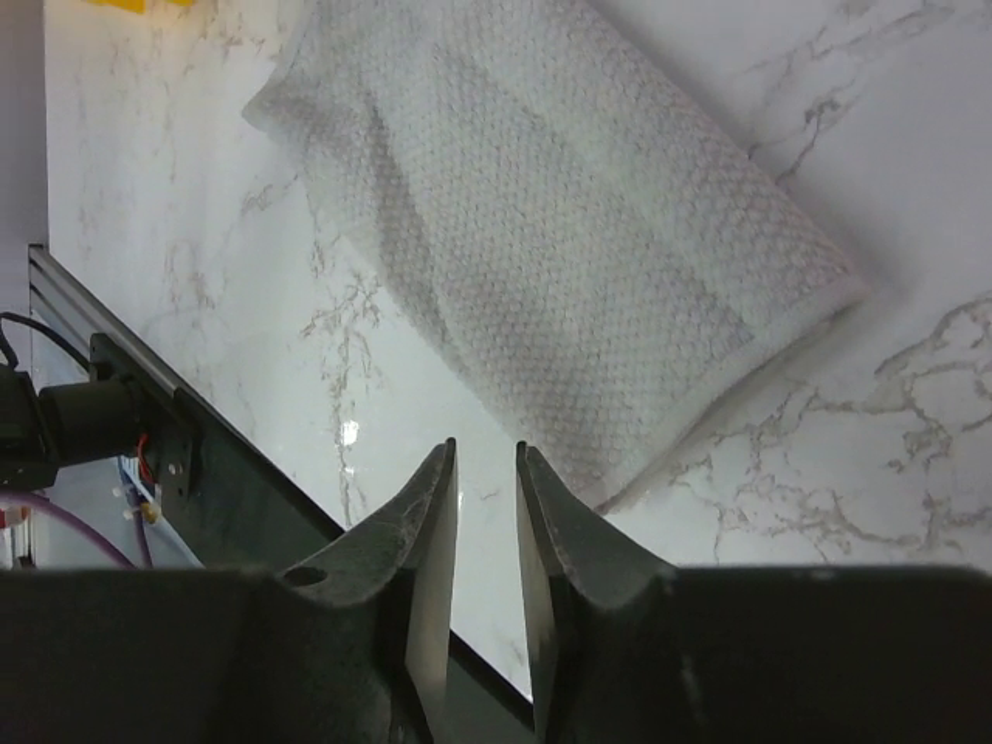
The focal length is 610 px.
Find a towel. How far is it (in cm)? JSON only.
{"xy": [566, 228], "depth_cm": 20.7}
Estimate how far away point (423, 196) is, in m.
0.243
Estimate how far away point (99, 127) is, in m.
0.494
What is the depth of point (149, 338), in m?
0.482
